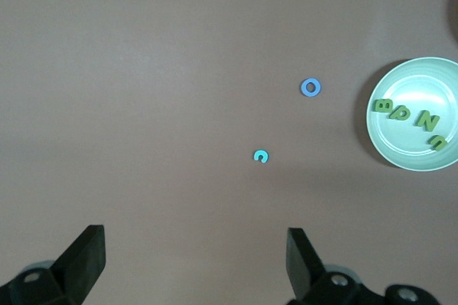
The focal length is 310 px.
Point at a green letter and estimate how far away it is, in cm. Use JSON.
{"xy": [402, 113], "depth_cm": 55.4}
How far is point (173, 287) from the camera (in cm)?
62.5
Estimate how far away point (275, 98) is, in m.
0.57
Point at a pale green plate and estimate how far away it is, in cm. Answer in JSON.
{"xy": [431, 84], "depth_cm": 54.6}
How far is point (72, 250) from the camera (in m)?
0.12
